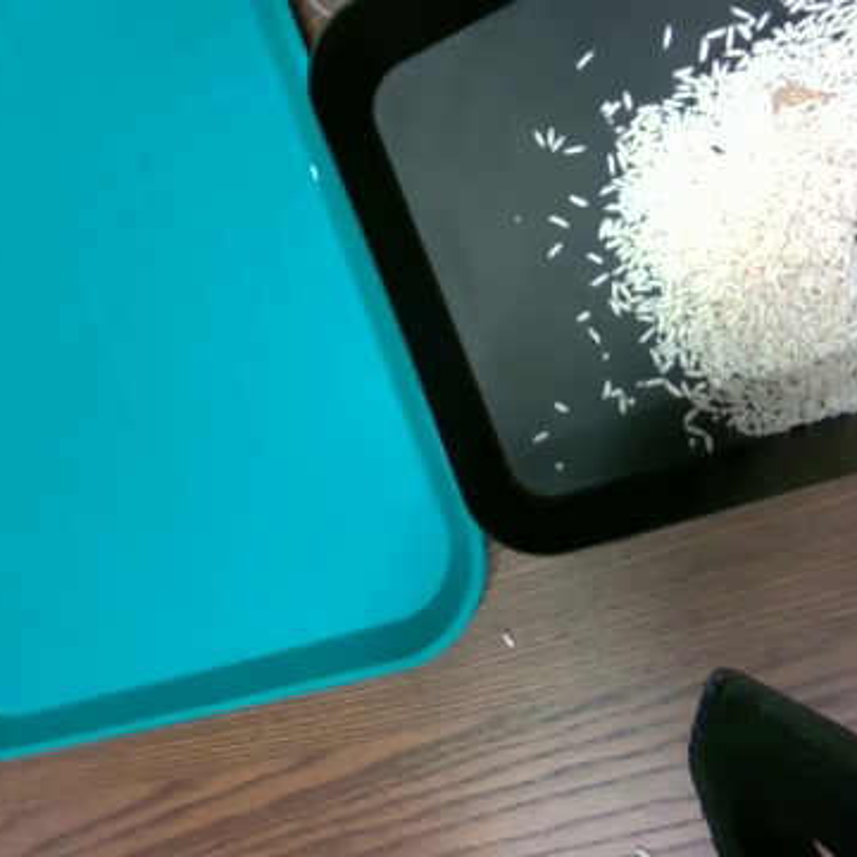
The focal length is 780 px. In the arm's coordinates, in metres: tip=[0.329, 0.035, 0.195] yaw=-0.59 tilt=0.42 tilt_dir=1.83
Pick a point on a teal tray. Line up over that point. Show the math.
Teal tray: at (165, 534)
Where the gripper would land: (497, 440)
Error right in the picture ~ -0.141 m
Error up in the picture ~ -0.051 m
Picture right, in the arm's axes = (cos(yaw), sin(yaw)) = (cos(-0.59), sin(-0.59)) = (0.831, -0.556)
Picture up, in the arm's axes = (-sin(yaw), cos(yaw)) = (0.556, 0.831)
Move = error right * picture right + error up * picture up = -0.141 * (0.831, -0.556) + (-0.051) * (0.556, 0.831) = (-0.146, 0.036) m
Target = tip + move = (0.329, 0.035) + (-0.146, 0.036) = (0.183, 0.071) m
Distance to move = sqrt((-0.146)**2 + 0.036**2) = 0.150 m
Lined up already (within 0.02 m)? 0.150 >= 0.02, so no
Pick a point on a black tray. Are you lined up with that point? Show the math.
Black tray: at (446, 167)
Where the gripper would land: (497, 440)
Error right in the picture ~ -0.021 m
Error up in the picture ~ 0.098 m
Picture right, in the arm's axes = (cos(yaw), sin(yaw)) = (cos(-0.59), sin(-0.59)) = (0.831, -0.556)
Picture up, in the arm's axes = (-sin(yaw), cos(yaw)) = (0.556, 0.831)
Move = error right * picture right + error up * picture up = -0.021 * (0.831, -0.556) + 0.098 * (0.556, 0.831) = (0.037, 0.093) m
Target = tip + move = (0.329, 0.035) + (0.037, 0.093) = (0.366, 0.128) m
Distance to move = sqrt(0.037**2 + 0.093**2) = 0.100 m
Lined up (within 0.02 m)? 0.100 >= 0.02, so no
